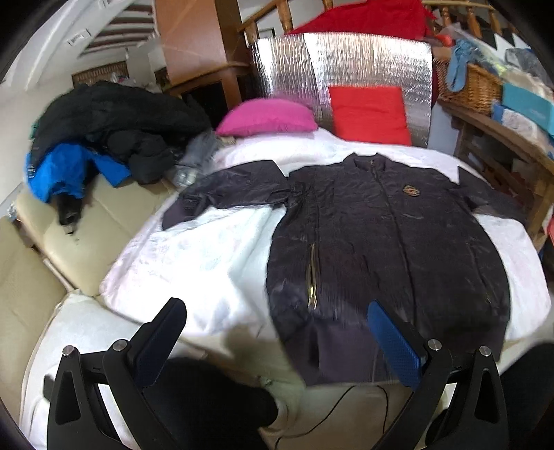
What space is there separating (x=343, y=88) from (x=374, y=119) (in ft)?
0.80

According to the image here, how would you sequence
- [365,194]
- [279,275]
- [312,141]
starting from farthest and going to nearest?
1. [312,141]
2. [365,194]
3. [279,275]

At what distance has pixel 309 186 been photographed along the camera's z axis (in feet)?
1.82

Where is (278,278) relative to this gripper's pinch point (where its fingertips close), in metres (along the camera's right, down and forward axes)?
(0.003, 0.033, 0.221)

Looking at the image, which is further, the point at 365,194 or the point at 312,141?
the point at 312,141

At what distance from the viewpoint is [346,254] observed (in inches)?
14.01

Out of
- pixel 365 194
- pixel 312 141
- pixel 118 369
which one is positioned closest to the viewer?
pixel 118 369

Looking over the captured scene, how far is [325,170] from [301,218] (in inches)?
9.93

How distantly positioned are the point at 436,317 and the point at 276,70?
134.7 cm

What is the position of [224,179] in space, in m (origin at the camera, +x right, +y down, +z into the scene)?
(-0.160, -0.176, 0.616)

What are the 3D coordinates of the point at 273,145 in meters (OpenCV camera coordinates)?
(-0.013, -0.349, 0.750)

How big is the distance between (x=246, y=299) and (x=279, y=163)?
0.51 metres

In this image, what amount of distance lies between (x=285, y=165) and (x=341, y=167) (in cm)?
19.5

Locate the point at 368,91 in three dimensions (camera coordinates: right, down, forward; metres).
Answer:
(0.471, -0.753, 0.827)

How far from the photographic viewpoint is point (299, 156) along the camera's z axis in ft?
2.39

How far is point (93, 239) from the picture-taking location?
1.513 feet

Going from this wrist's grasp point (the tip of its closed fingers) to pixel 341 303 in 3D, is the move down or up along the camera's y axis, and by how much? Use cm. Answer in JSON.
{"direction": "down", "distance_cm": 5.5}

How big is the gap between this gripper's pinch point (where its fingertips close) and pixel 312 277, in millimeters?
193

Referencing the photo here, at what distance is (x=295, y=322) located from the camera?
32.0 centimetres

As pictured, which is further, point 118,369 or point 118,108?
point 118,108

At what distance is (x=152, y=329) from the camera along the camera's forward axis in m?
0.07

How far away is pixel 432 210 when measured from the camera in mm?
421

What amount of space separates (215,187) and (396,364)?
62.6 cm

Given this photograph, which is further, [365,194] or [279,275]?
[365,194]

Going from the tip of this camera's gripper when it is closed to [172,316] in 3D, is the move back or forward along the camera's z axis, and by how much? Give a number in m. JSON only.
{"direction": "back", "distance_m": 0.042}

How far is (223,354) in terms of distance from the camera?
37.1 cm

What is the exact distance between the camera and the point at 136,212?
59.9cm
